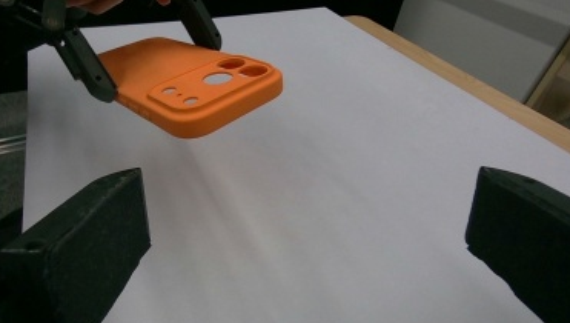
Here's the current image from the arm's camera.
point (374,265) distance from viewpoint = 239mm.
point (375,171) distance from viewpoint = 314mm.
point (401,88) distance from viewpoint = 440mm.
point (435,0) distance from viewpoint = 1542mm.
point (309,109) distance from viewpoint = 382mm.
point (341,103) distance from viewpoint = 398mm.
